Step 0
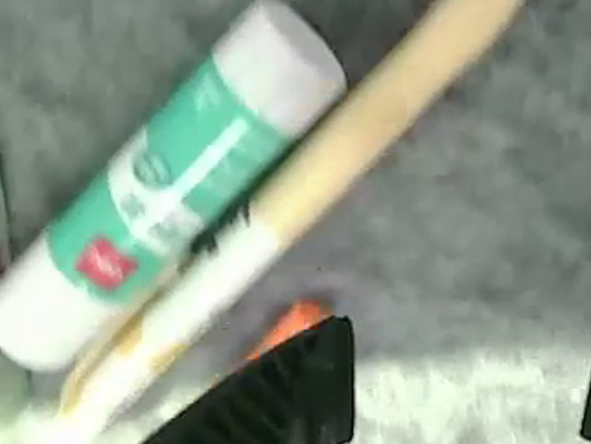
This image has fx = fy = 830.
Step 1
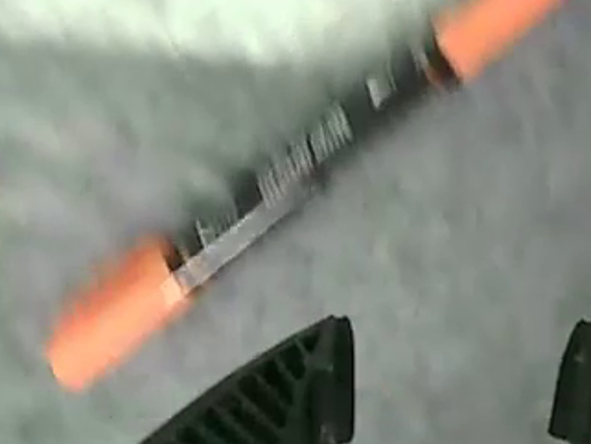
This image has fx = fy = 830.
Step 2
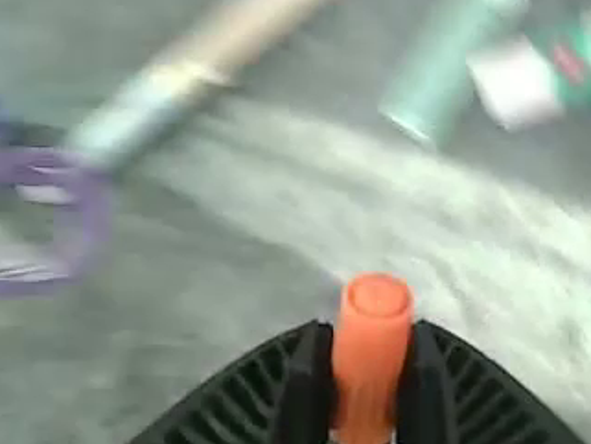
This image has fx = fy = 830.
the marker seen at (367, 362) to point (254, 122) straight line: 188 millimeters.
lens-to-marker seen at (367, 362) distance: 122 millimeters.
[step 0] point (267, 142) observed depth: 145 millimeters.
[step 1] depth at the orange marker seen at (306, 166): 184 millimeters.
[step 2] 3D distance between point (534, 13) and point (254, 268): 130 millimeters.
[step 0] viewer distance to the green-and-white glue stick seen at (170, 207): 151 millimeters.
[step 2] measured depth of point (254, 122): 299 millimeters.
